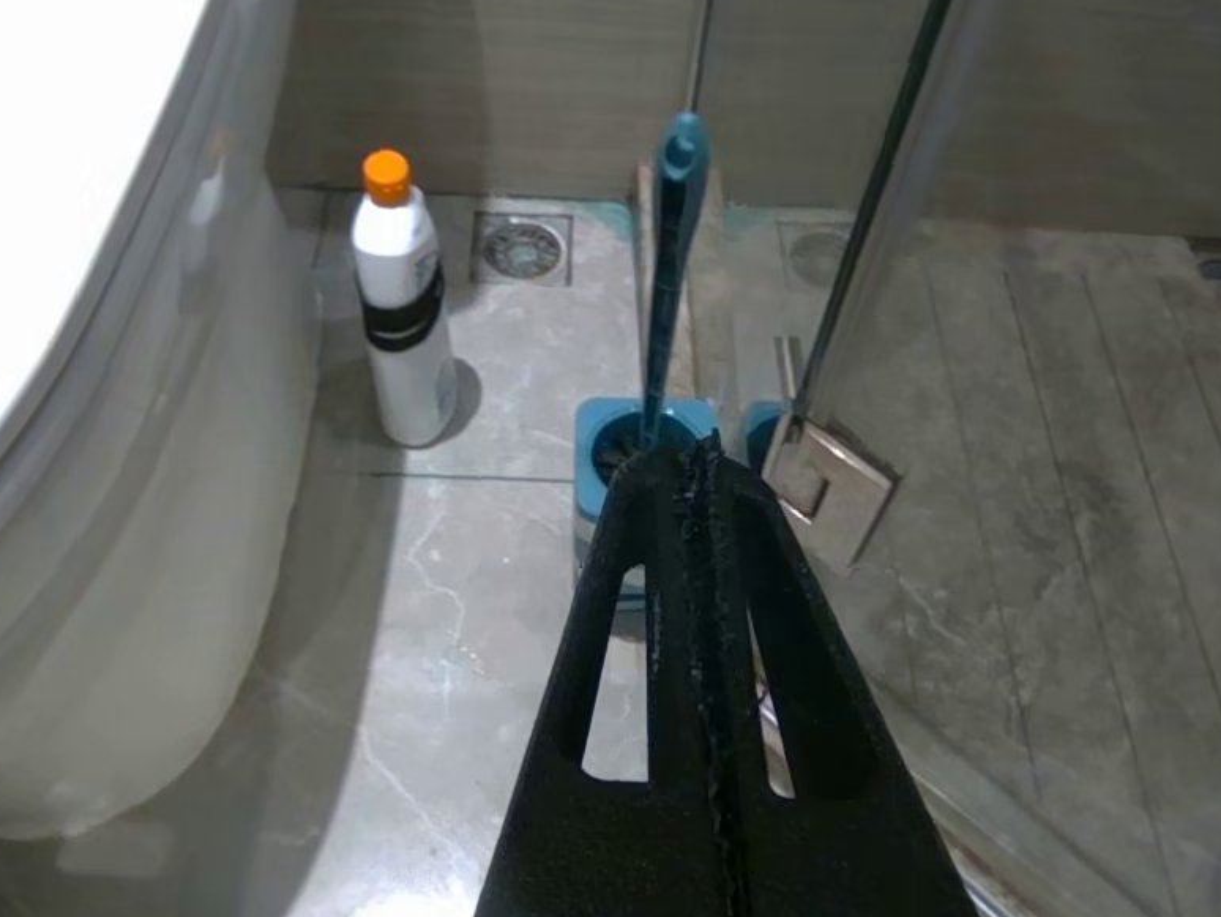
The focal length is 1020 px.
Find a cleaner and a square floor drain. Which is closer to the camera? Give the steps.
Cleaner: at (396, 243), depth ≈ 66.2 cm
Square floor drain: at (515, 240), depth ≈ 93.0 cm
Comparison: 66.2 < 93.0
Closer: cleaner
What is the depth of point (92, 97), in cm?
42.3
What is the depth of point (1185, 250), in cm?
32.3
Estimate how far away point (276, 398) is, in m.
0.75
